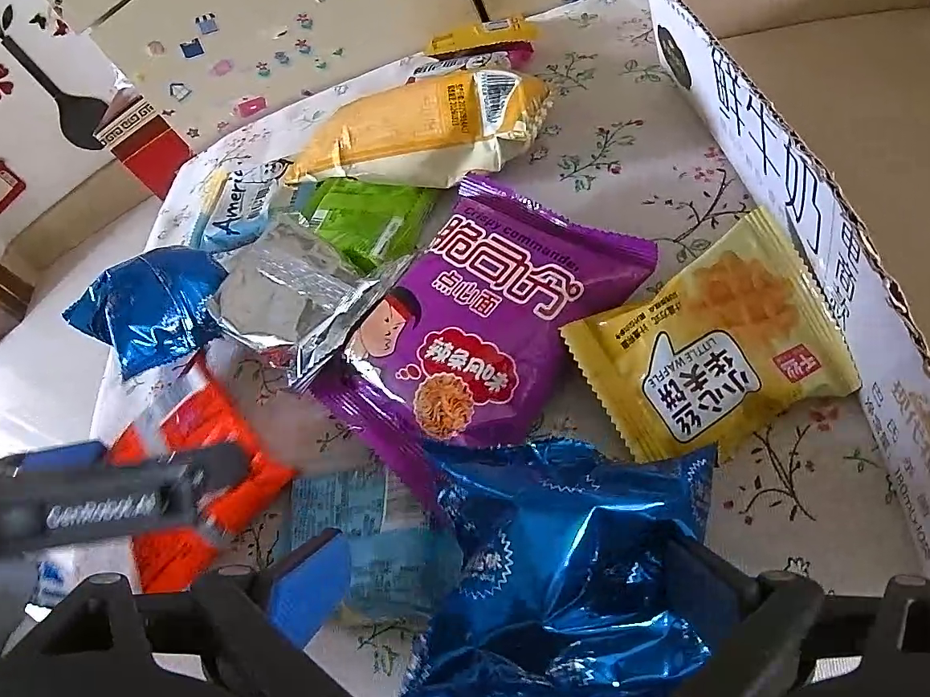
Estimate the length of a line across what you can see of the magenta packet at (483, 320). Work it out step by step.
Actual size ~ 10.5 cm
Edges: (380, 456), (563, 217)
Size in pixels = sqrt((563 - 380)**2 + (456 - 217)**2) = 301 px
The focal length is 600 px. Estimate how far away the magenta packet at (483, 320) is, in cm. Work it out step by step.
Depth = focal length * actual size / size in pixels = 600 * 10.5 / 301 = 20.9 cm
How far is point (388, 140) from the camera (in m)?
0.242
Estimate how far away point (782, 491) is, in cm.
17.1
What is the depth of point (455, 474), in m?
0.135
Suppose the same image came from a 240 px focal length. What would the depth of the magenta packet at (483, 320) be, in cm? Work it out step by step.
Depth = focal length * actual size / size in pixels = 240 * 10.5 / 301 = 8.4 cm
